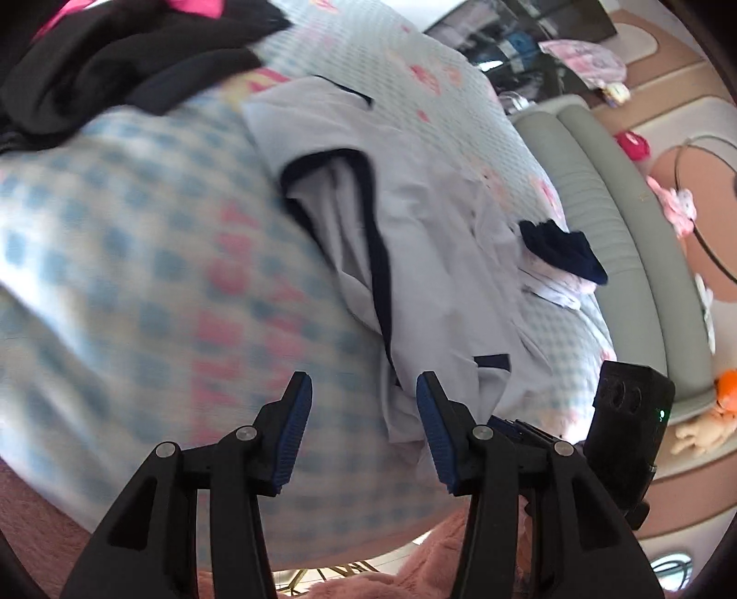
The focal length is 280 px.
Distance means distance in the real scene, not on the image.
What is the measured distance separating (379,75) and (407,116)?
0.121 meters

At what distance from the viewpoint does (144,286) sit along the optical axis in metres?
0.105

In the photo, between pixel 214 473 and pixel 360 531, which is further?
pixel 360 531

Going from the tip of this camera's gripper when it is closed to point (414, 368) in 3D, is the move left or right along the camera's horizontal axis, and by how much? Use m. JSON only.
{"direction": "right", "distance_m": 0.032}

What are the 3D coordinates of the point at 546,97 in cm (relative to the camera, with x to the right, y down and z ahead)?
(148.1, -166.9, 145.1)

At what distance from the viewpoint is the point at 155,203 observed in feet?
0.372

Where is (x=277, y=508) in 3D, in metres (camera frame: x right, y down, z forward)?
(-0.047, 0.113, 0.123)

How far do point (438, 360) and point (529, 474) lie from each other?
11.1cm

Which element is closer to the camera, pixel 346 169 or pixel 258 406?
pixel 258 406

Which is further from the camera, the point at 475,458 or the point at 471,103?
the point at 471,103

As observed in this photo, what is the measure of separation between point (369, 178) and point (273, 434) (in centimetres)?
17.8

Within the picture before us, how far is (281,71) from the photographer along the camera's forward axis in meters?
0.236

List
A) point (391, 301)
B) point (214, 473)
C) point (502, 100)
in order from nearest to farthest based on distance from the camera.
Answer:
point (214, 473) → point (391, 301) → point (502, 100)

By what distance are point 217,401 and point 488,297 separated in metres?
0.291

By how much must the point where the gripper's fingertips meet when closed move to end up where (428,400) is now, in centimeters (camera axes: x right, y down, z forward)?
(2.5, 0.1, -3.1)

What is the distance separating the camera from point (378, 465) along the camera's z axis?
0.558ft

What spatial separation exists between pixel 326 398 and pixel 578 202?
1.131 meters

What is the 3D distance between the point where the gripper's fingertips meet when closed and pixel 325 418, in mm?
47

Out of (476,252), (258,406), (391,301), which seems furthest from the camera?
(476,252)

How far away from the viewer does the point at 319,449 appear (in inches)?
5.84

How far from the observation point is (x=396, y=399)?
0.183 m

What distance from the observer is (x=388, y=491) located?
0.557 feet

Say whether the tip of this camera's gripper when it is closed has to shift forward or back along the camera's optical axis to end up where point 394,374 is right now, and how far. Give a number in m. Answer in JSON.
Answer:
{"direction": "forward", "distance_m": 0.059}

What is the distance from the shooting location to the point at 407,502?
0.179 metres

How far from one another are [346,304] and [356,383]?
2.09 inches

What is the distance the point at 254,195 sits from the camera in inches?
6.61

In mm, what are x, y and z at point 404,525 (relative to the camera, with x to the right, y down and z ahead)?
(34, 177, 175)
